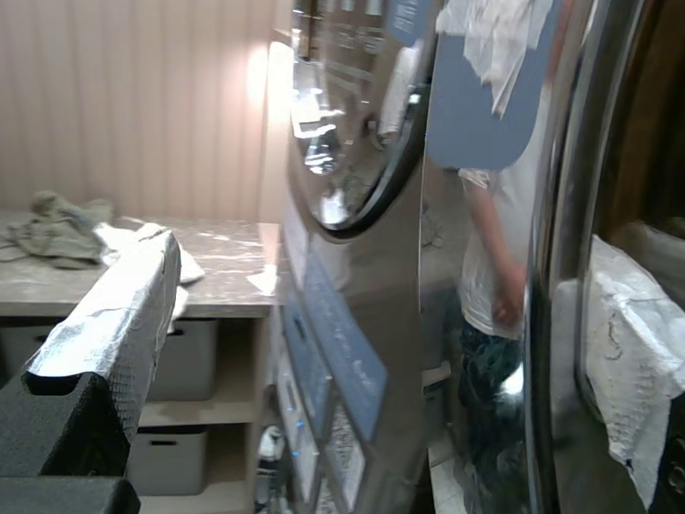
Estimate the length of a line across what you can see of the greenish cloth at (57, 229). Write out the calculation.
Real size ≈ 17.5 cm
Edges: (52, 265), (63, 198)
Apparent size = √((63 - 52)² + (265 - 198)²) = 68 px
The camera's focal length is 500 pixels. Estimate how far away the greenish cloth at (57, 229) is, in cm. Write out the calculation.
Distance from the camera = focal length × real size / apparent size = 500 × 17.5 / 68 = 128.7 cm
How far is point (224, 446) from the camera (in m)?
1.573
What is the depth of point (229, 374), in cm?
140.5
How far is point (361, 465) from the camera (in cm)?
49.8
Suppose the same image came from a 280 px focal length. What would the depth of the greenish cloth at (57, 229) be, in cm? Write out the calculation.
Distance from the camera = focal length × real size / apparent size = 280 × 17.5 / 68 = 72.1 cm
